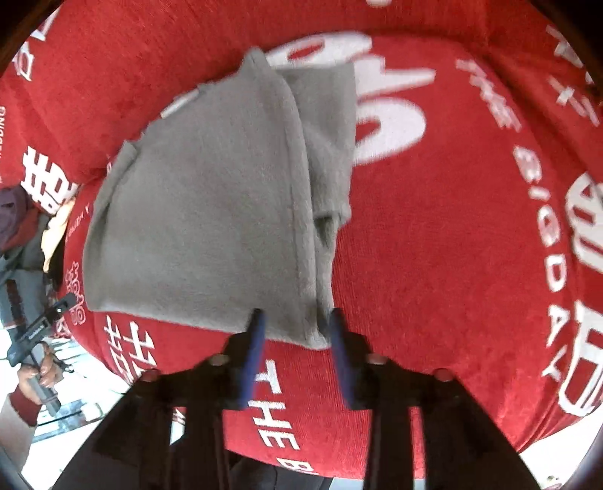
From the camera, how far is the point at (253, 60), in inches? 7.1
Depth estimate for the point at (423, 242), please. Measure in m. 0.141
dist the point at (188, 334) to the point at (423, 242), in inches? 8.7
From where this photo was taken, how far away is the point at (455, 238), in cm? 13.3
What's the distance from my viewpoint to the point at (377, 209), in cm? 15.4
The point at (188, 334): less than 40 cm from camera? Yes
